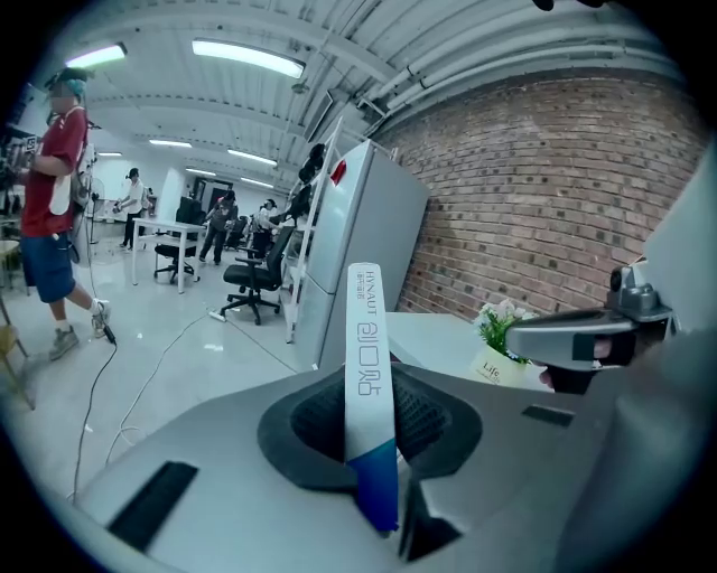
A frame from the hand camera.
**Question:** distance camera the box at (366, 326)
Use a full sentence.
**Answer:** The camera sees the box at (366, 326) at a depth of 9.5 centimeters.

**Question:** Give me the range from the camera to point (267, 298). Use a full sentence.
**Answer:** The camera is separated from point (267, 298) by 201.0 centimeters.

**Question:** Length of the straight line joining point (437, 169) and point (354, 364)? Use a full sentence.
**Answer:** Taking depth into account, point (437, 169) and point (354, 364) are 141.8 centimeters apart.

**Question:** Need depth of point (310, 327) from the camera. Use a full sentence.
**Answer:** In this image, the depth of point (310, 327) is roughly 103.6 centimeters.

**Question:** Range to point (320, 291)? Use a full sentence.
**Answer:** Relative to the camera, point (320, 291) sits at a depth of 94.8 centimeters.

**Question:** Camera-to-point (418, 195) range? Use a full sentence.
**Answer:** Point (418, 195) is at a depth of 98.1 centimeters.

